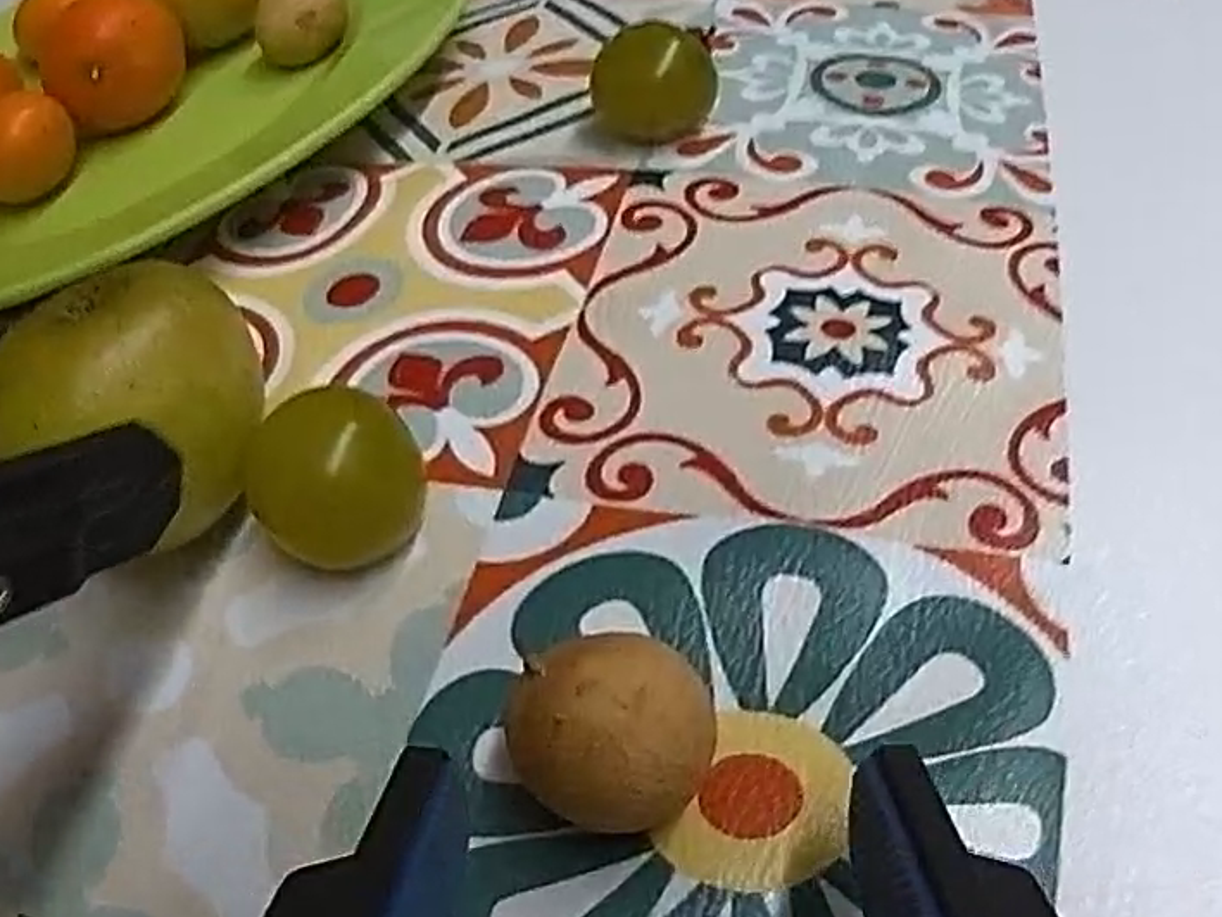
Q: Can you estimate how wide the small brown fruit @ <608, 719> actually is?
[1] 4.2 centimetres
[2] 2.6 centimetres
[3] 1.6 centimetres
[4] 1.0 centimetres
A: [2] 2.6 centimetres
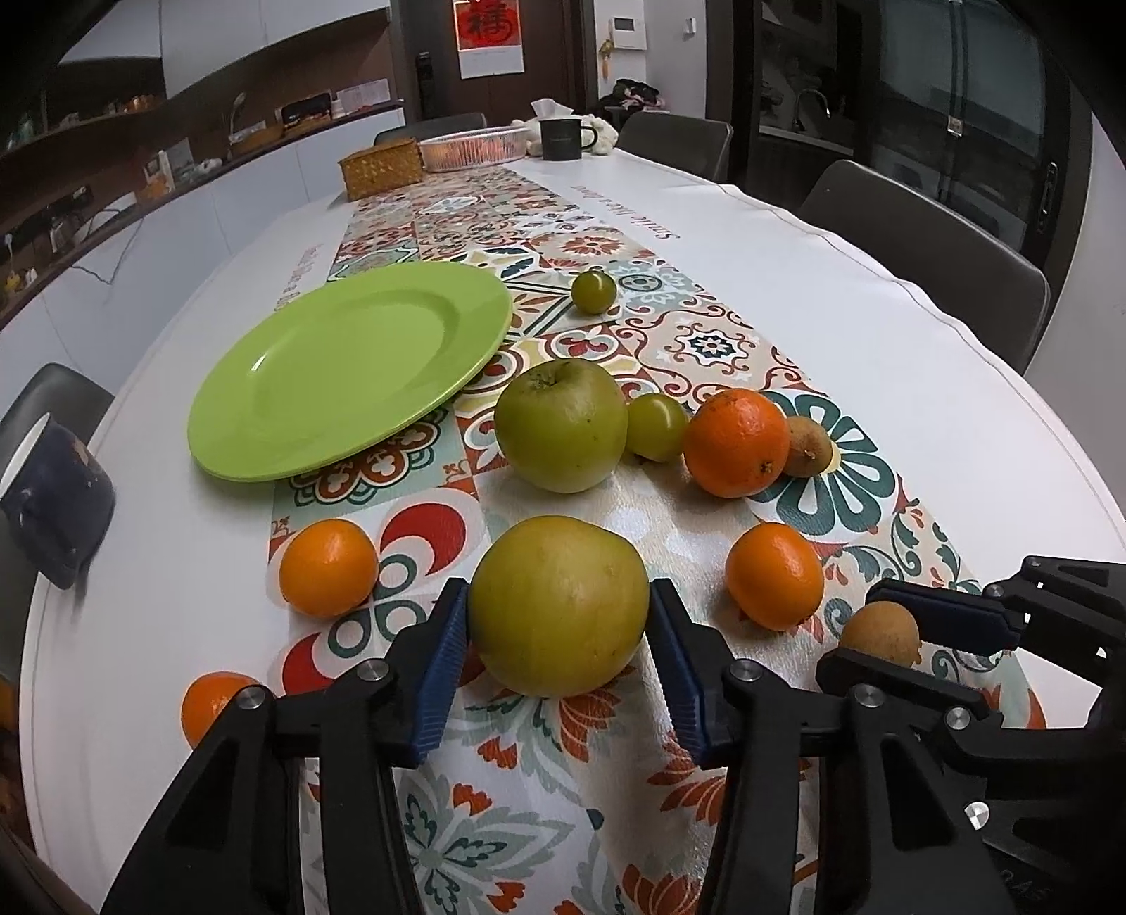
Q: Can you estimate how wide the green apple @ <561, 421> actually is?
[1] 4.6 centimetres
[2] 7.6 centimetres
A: [1] 4.6 centimetres
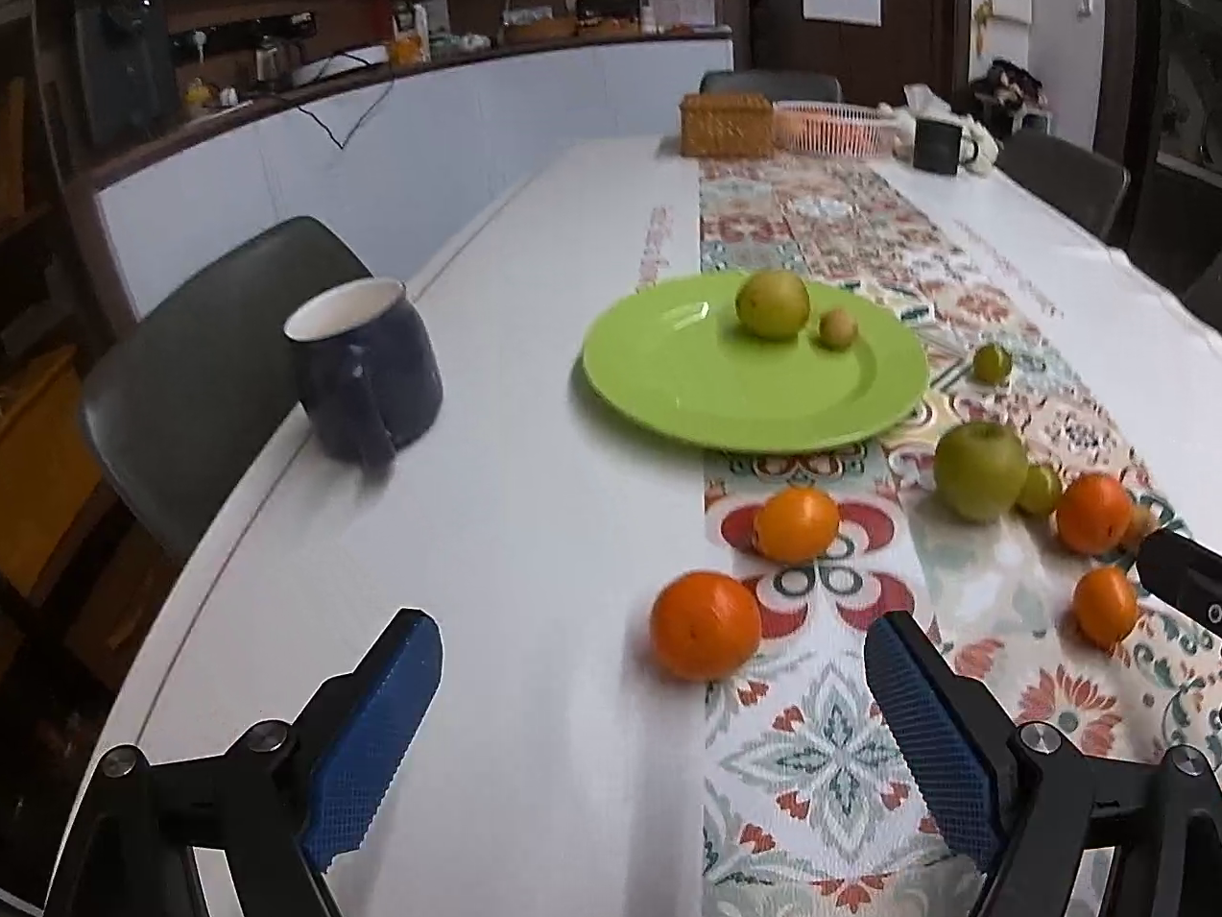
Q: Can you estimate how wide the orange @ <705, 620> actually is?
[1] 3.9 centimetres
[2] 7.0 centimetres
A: [1] 3.9 centimetres
